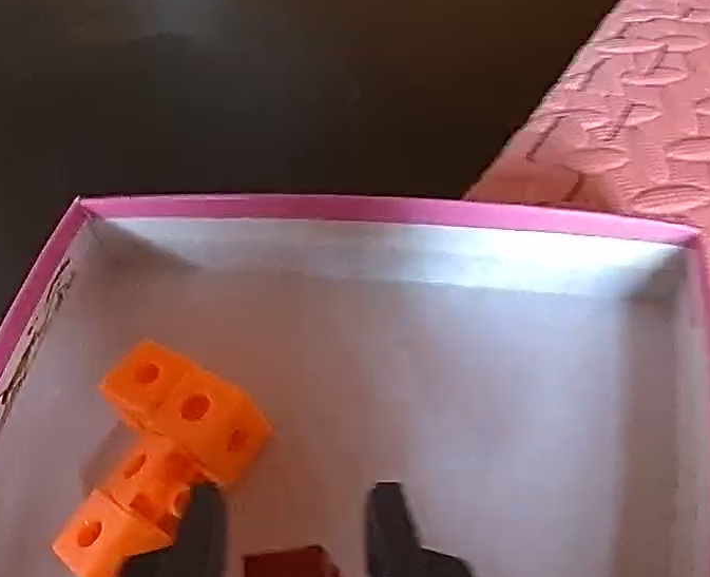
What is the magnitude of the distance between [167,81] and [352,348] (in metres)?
0.256

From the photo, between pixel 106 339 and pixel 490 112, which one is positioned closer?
pixel 106 339

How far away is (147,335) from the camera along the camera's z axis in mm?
190

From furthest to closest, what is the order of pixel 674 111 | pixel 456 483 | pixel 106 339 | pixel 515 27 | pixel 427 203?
pixel 515 27
pixel 674 111
pixel 106 339
pixel 427 203
pixel 456 483

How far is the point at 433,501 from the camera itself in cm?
14.6

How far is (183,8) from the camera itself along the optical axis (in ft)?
1.411

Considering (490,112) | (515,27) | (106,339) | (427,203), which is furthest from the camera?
(515,27)

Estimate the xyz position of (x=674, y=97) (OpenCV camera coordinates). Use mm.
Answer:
(123, -74, 221)

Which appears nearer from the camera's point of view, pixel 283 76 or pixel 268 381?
pixel 268 381

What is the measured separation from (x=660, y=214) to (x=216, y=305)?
142mm

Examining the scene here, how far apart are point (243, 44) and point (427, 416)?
11.23 inches

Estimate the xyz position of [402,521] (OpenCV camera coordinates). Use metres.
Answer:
(0.008, 0.038, 0.103)

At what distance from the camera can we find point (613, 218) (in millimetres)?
155

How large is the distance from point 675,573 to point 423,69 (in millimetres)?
252

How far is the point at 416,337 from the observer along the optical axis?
0.571 ft

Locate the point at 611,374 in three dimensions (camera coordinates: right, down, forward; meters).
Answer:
(0.066, 0.021, 0.157)

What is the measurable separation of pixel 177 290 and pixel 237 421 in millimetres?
64

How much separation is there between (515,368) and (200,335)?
0.294ft

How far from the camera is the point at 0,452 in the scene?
163mm

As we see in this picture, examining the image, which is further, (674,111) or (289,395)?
(674,111)

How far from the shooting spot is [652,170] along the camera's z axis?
201mm

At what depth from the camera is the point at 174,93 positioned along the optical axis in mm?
349

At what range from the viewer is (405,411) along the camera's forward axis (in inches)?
6.37
